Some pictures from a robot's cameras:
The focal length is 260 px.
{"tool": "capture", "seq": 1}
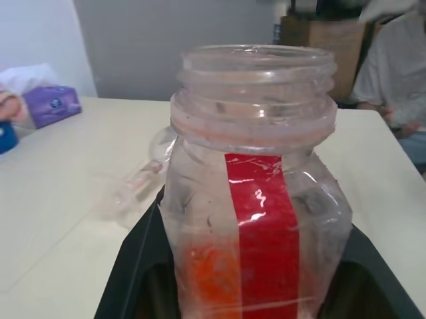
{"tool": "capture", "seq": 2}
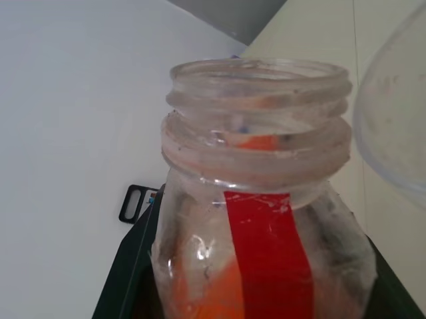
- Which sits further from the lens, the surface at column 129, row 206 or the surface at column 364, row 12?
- The surface at column 129, row 206.
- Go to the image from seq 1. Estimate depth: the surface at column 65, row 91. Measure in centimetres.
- 60.0 centimeters.
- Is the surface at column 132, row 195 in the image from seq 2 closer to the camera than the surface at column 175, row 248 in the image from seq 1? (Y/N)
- N.
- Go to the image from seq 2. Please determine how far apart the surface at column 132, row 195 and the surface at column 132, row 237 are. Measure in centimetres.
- 49.9 centimeters.
